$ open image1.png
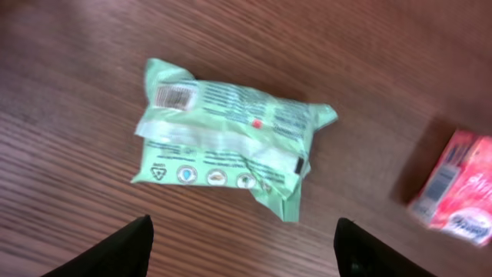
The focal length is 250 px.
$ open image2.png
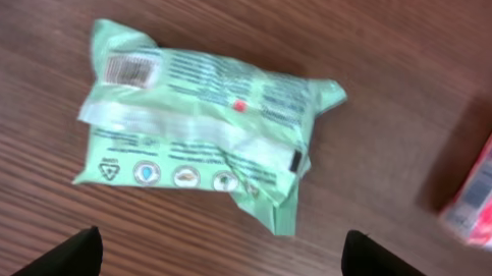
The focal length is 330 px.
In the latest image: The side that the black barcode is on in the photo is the right.
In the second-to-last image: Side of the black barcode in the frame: right.
